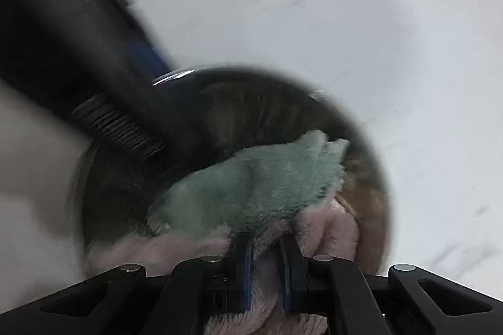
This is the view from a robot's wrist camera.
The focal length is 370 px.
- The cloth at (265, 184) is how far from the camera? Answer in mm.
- Depth: 135 millimeters.
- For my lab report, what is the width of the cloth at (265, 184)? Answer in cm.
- Around 2.9 centimeters across.
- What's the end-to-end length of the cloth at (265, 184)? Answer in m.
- That's around 0.075 meters.
